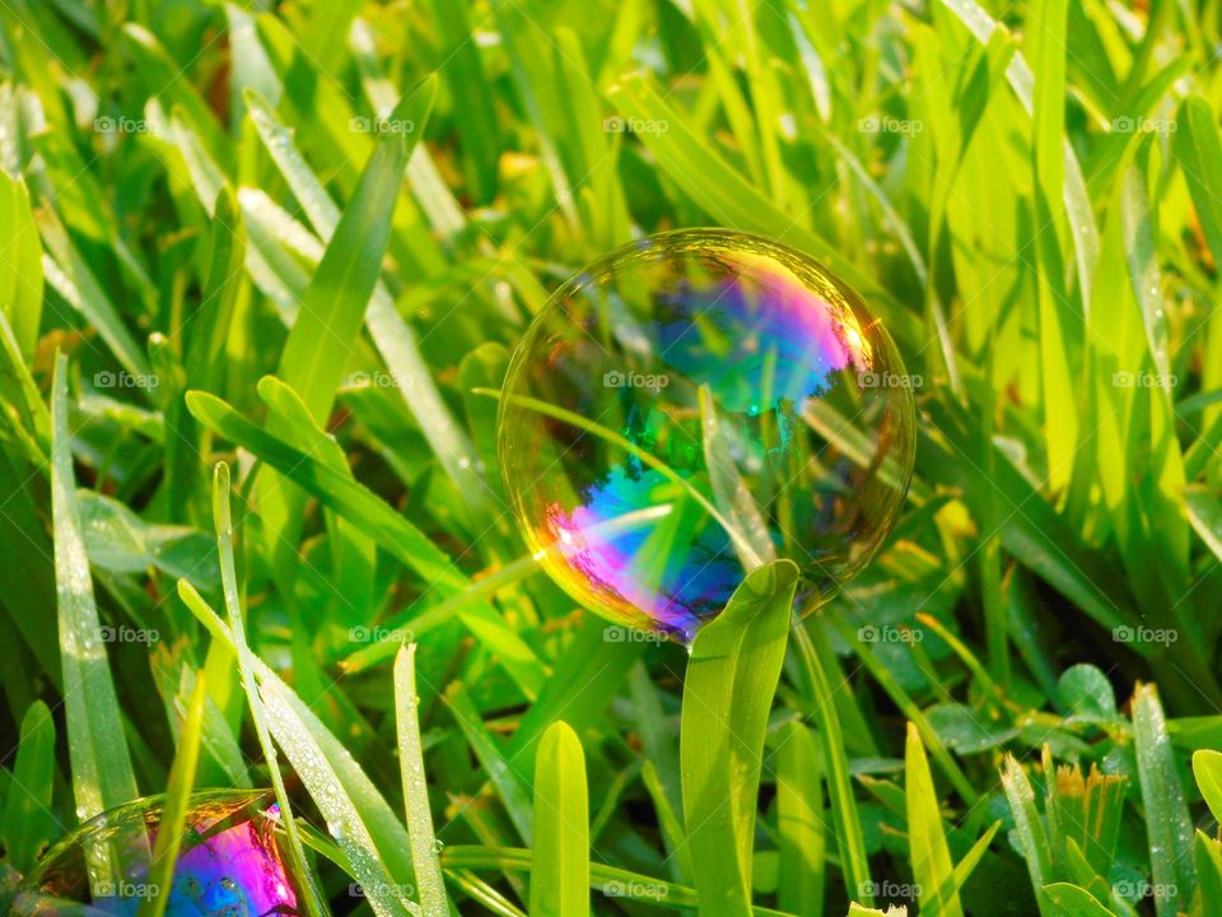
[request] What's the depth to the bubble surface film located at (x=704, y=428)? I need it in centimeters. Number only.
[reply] 21.0
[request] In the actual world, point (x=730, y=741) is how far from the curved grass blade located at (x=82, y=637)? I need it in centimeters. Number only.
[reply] 7.3
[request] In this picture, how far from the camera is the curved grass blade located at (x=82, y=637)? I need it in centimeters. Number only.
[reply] 20.7
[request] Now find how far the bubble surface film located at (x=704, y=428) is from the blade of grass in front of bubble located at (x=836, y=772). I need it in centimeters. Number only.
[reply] 4.0
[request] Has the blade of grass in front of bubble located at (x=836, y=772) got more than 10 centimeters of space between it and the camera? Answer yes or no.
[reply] Yes
